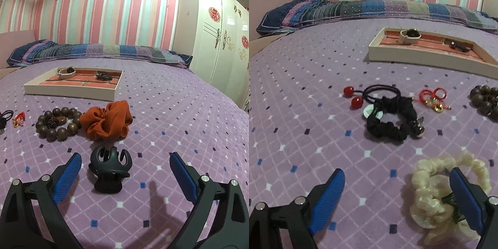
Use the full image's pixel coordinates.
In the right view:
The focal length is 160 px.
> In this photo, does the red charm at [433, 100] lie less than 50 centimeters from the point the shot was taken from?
Yes.
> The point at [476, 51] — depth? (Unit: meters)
0.402 meters from the camera.
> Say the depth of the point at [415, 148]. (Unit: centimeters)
Its depth is about 15.6 centimeters.
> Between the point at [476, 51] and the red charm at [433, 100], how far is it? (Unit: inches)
Roughly 15.3 inches in a straight line.
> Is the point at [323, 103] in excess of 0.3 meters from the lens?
No.
